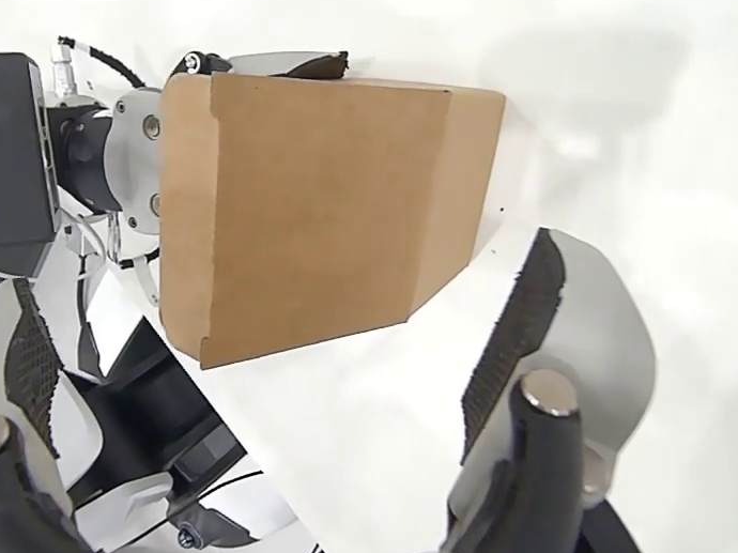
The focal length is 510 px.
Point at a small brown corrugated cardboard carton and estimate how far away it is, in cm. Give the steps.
Pixel: (317, 210)
Edges: (326, 339), (333, 82)
Size in pixels = √((333 − 326)² + (339 − 82)²) = 257 px
True size ≈ 8.2 cm
Distance = focal length × true size ÷ size in pixels = 510 × 8.2 ÷ 257 = 16.3 cm
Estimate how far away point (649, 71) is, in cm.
19.4
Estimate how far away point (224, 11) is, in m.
0.296
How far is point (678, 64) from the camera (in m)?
0.188
